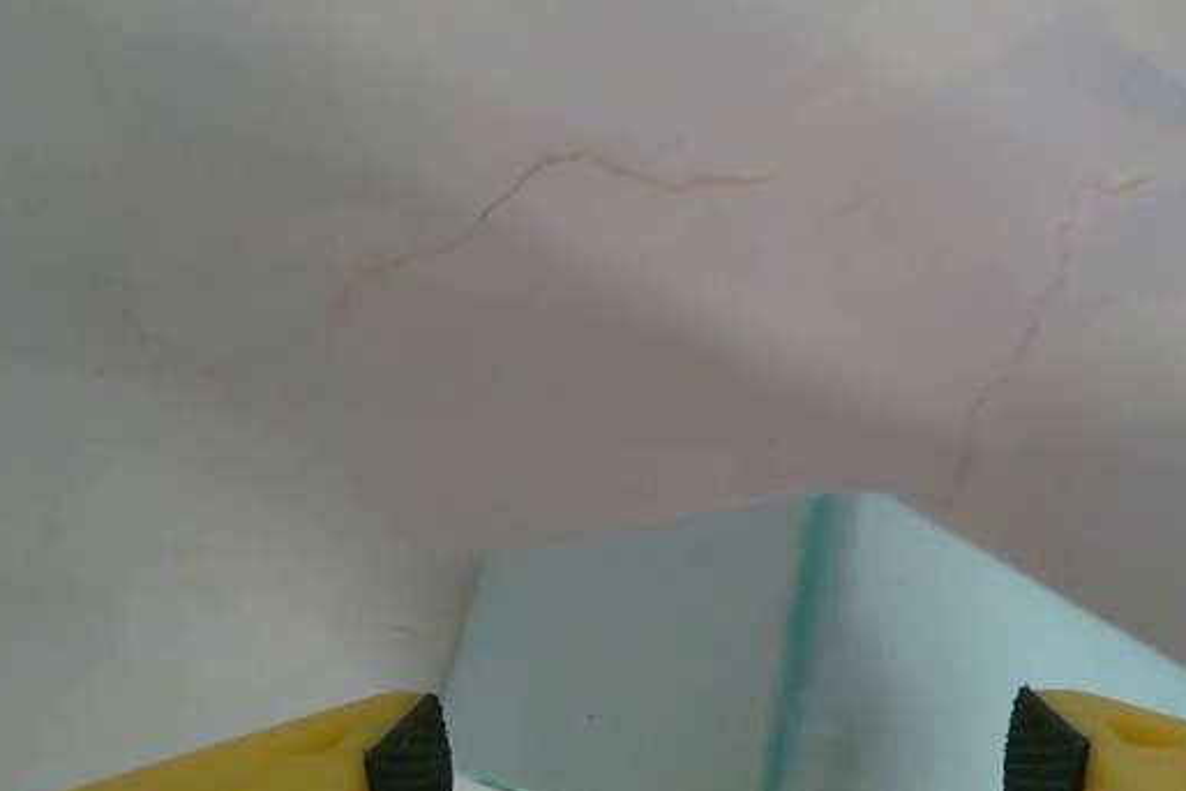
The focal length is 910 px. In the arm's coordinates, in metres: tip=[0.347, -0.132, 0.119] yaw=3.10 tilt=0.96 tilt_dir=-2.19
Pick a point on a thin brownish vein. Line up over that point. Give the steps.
Thin brownish vein: pixel (377, 273)
Where the gripper would land: (401, 716)
Offset right in the image ≈ -0.015 m
Offset up in the image ≈ 0.086 m
Image right, in the arm's axes = (cos(yaw), sin(yaw)) = (cos(3.10), sin(3.10)) = (-0.999, 0.042)
Image up, in the arm's axes = (-sin(yaw), cos(yaw)) = (-0.042, -0.999)
Move = offset right × image right + offset up × image up = -0.015 × (-0.999, 0.042) + 0.086 × (-0.042, -0.999) = (0.011, -0.087) m
Goal = tip + move = (0.347, -0.132) + (0.011, -0.087) = (0.358, -0.219) m
Distance to move = √(0.011² + (-0.087)²) = 0.088 m
Lined up before moving (within 0.02 m)? 0.088 ≥ 0.02, so no
